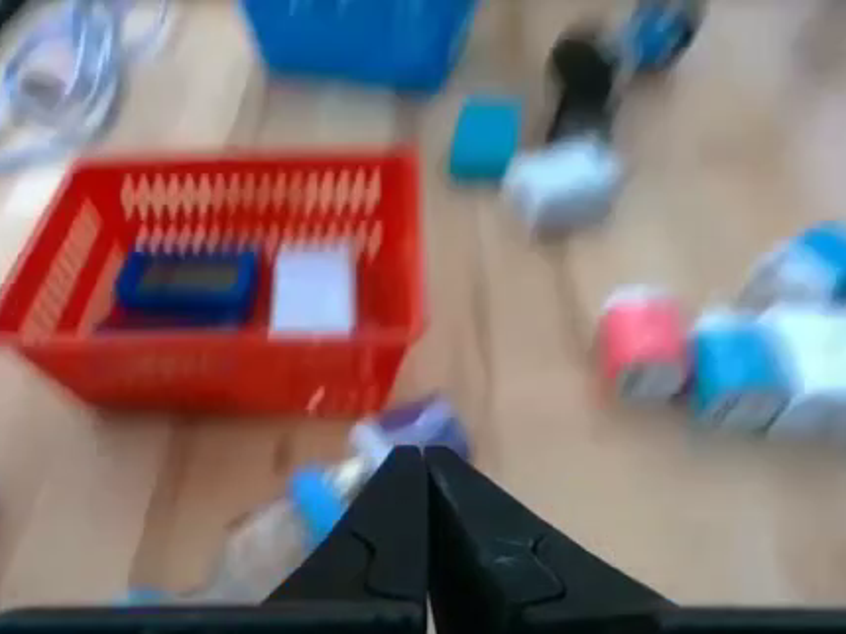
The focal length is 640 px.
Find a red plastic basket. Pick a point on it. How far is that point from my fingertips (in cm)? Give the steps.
Where the fingertips would meet: at (428, 472), depth ≈ 11.0 cm
Red plastic basket: at (213, 203), depth ≈ 29.1 cm
Ahead = object depth - fingertip depth = 29.1 - 11.0 = 18.1 cm
Right of the fingertips ≈ -8.1 cm
Down from the fingertips ≈ -9.1 cm
Total distance = √(ahead² + right² + down²) = √(18.1² + (-8.1)² + (-9.1)²) = 21.8 cm
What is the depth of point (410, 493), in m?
0.086
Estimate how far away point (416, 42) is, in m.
0.394
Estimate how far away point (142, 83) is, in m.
0.441
